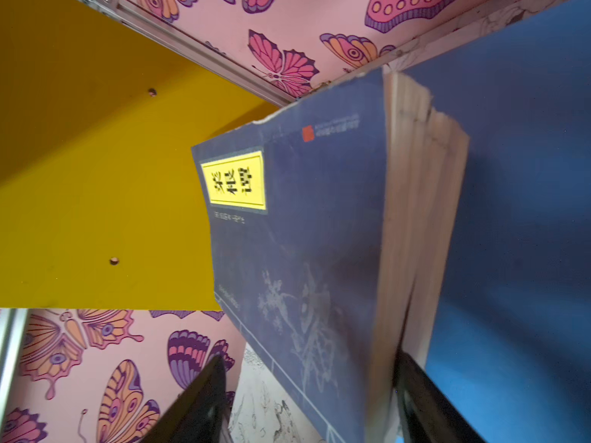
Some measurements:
Query: If the yellow label at column 235, row 175 is tapped gently on its left side as the camera sees it, so it shifts a bit, are the top book at column 332, row 183 and the yellow label at column 235, row 175 closer together or further apart afterwards?
Result: closer together
Query: Knock the top book at column 332, row 183 into the yellow label at column 235, row 175: which way does the yellow label at column 235, row 175 go on camera, right or left?
Result: left
Query: Which fits the blank to make this false, farther from or closer to: 'the yellow label at column 235, row 175 is ___ the camera than the top book at column 332, row 183'?
Result: closer to
